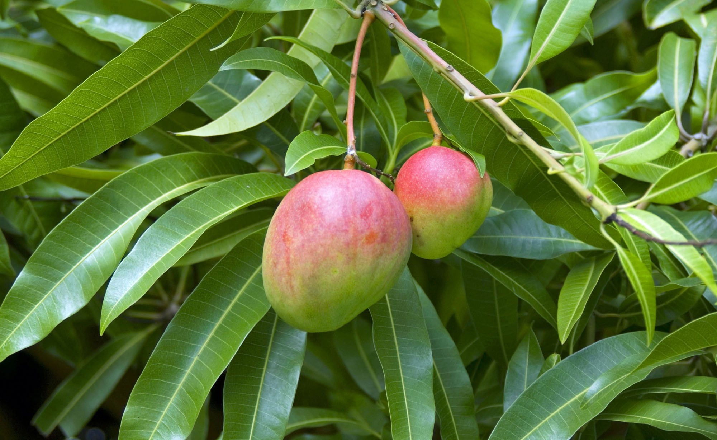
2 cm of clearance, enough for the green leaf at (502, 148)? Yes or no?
no
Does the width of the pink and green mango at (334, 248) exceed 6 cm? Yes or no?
yes
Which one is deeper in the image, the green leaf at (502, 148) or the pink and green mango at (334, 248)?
the green leaf
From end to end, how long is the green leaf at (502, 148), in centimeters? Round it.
roughly 19 cm
